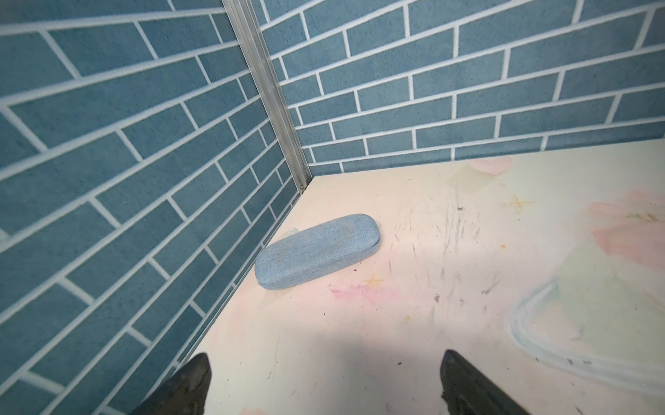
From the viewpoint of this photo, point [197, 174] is 33.2 cm away.
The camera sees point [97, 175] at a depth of 23.5 cm.
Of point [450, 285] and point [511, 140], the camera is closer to point [450, 285].
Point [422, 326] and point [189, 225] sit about 30.8 cm from each other.
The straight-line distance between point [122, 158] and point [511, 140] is 54.1 cm.
